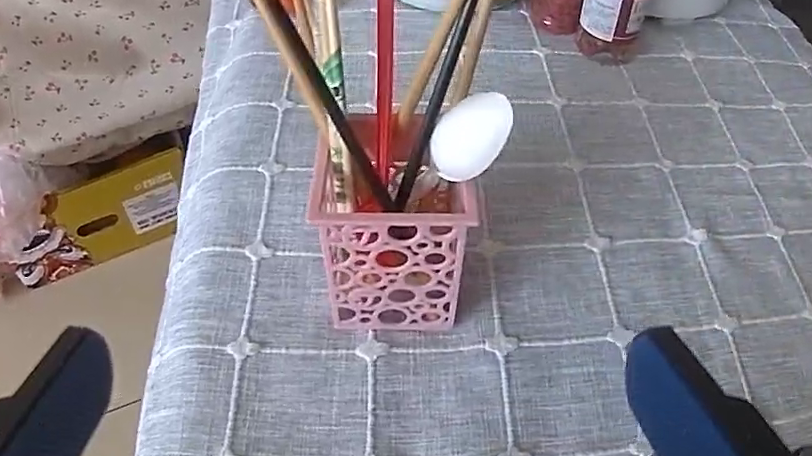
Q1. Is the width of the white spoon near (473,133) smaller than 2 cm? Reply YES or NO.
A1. NO

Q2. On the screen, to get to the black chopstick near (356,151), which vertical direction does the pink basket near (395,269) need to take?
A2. up

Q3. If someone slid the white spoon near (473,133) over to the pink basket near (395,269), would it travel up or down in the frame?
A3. down

